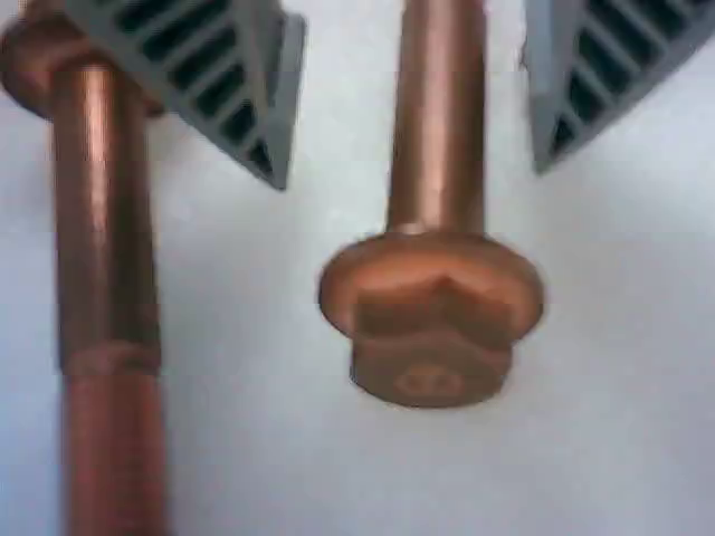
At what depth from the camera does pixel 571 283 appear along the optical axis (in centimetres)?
13.0

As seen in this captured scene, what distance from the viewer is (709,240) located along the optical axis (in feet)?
0.41

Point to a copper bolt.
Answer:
(432, 223)

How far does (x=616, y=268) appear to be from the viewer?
12.8cm

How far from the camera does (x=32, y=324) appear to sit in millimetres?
138

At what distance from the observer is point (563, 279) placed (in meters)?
0.13
